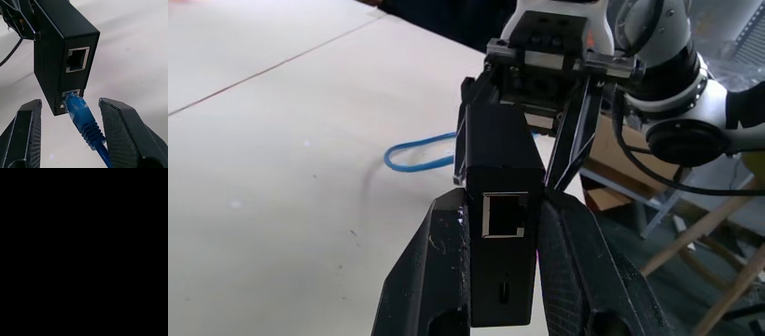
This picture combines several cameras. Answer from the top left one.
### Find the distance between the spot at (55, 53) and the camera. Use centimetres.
9.9

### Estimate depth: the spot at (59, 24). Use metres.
0.092

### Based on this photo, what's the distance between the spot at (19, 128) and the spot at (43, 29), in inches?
2.3

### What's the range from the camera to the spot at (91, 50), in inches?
3.8

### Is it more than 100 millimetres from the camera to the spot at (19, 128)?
No.

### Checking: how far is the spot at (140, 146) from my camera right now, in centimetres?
6.4

